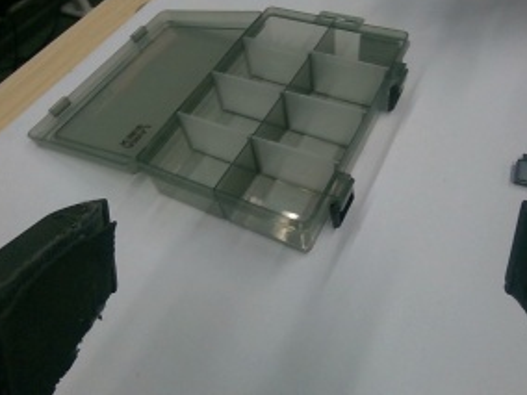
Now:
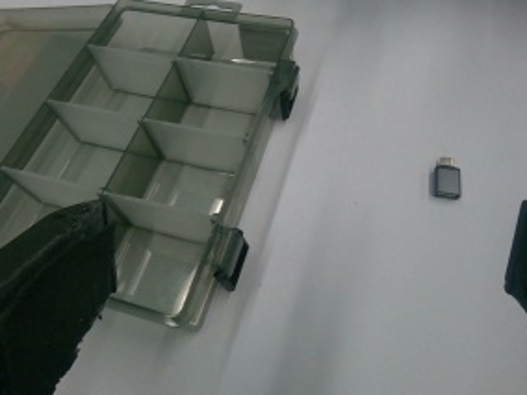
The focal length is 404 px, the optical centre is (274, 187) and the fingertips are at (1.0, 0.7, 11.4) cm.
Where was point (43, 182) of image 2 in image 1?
[204, 126]
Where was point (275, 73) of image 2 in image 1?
[390, 70]
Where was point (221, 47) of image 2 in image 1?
[341, 52]
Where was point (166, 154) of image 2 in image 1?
[291, 125]
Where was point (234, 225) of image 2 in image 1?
[349, 174]
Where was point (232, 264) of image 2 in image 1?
[344, 202]
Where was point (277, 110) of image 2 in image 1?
[385, 101]
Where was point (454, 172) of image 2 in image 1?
out of view
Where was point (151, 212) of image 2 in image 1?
[285, 156]
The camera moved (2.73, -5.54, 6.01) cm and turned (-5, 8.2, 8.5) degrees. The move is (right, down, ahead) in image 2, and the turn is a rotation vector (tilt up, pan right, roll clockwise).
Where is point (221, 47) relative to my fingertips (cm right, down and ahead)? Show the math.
In image 1: (341, 52)
Lens distortion: small
With the camera's turn undone = (341, 52) rotated by (5, -8.2, -8.5) degrees = (260, 9)
Shift in x = 260 − 221 = 39 px
Pixels from centre = 260 − 274 = -14 px
Depth = (focal length × move right − pixels from centre × move ahead) ÷ shift = (404 × 2.73 − (-14) × 6.01) ÷ 39 = (1102.92 − (-84.14)) ÷ 39 = 1187.06 ÷ 39 = 30.4 cm
Right of the camera = (x − centre x) × depth ÷ focal length = (221 − 274) × 30.4 ÷ 404 = -4.0 cm
Down from the camera = (y − centre y) × depth ÷ focal length = (47 − 187) × 30.4 ÷ 404 = -10.5 cm
From the fingertips = (right, down, depth) − fingertips = (-4.0, -10.5, 30.4) − (1.0, 0.7, 11.4) = (-5.0, -11.2, 19.0) cm
Between the fingers? no
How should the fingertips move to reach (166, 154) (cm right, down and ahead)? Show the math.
In image 1: (291, 125)
Lens distortion: small
With the camera's turn undone = (291, 125) rotated by (5, -8.2, -8.5) degrees = (221, 90)
Shift in y = 90 − 154 = -64 px
Pixels from centre = 90 − 187 = -97 px
Depth = (focal length × move down − pixels from centre × move ahead) ÷ shift = (404 × (-5.54) − (-97) × 6.01) ÷ (-64) = (-2238.16 − (-582.97)) ÷ (-64) = -1655.19 ÷ (-64) = 25.9 cm
Right of the camera = (x − centre x) × depth ÷ focal length = (166 − 274) × 25.9 ÷ 404 = -6.9 cm
Down from the camera = (y − centre y) × depth ÷ focal length = (154 − 187) × 25.9 ÷ 404 = -2.1 cm
From the fingertips = (right, down, depth) − fingertips = (-6.9, -2.1, 25.9) − (1.0, 0.7, 11.4) = (-7.9, -2.8, 14.5) cm
Between the fingers? no
